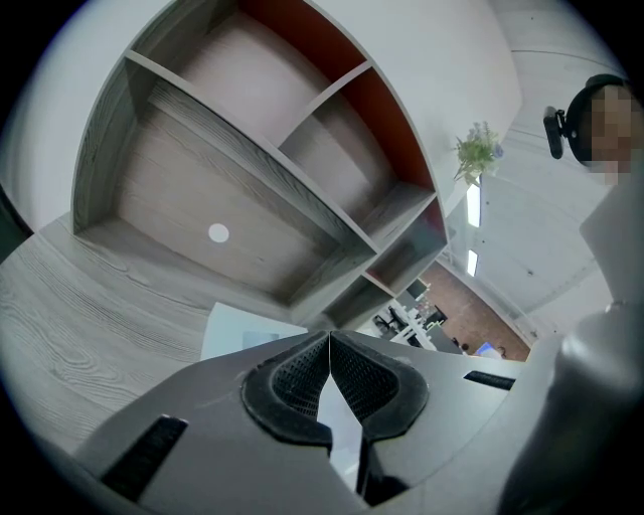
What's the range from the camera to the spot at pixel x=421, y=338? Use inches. Approx. 74.4 inches.
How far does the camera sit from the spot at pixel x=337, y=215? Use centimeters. Approx. 28.1 centimeters.
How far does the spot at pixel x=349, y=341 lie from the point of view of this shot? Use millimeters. Approx. 89 millimeters.
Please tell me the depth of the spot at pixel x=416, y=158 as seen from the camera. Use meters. Approx. 0.270 meters.
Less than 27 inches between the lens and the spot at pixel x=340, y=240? Yes.
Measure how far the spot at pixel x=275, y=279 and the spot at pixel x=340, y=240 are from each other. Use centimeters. Approx. 23.5 centimeters.
